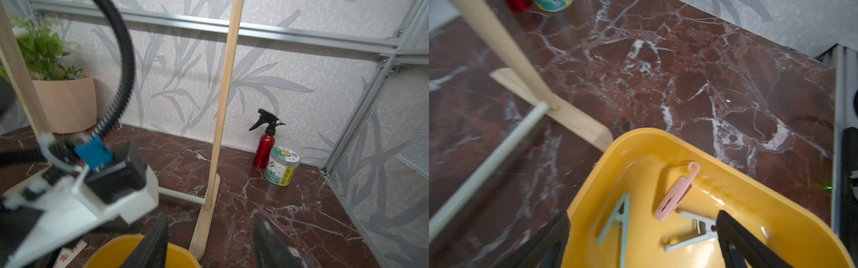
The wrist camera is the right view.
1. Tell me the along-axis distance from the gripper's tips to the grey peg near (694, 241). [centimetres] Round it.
~4 centimetres
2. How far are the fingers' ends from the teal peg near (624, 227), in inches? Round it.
~4 inches
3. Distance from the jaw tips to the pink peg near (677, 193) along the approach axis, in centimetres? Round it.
~7 centimetres
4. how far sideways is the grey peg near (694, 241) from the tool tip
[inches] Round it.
2 inches to the right
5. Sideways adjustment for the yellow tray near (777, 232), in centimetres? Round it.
16 centimetres to the right
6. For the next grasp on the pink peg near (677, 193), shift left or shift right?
Right
